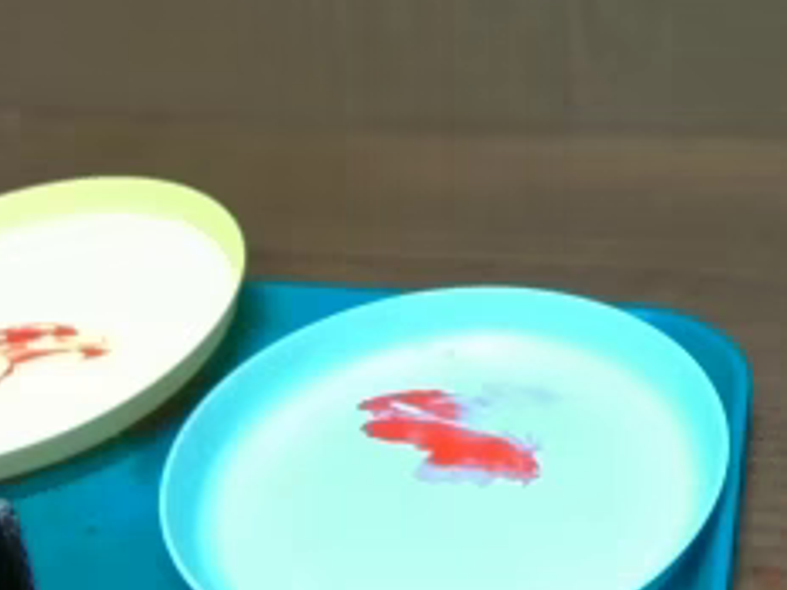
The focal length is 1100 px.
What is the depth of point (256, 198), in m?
0.60
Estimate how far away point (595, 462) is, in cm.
37.8
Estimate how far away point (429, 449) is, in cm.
39.0
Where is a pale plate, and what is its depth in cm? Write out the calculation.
Location: (446, 473)
Endpoints: (169, 554), (725, 415)
Size in pixels = √((725 - 169)² + (554 - 415)²) = 573 px
True size ≈ 18.3 cm
Depth = focal length × true size / size in pixels = 1100 × 18.3 / 573 = 35.1 cm
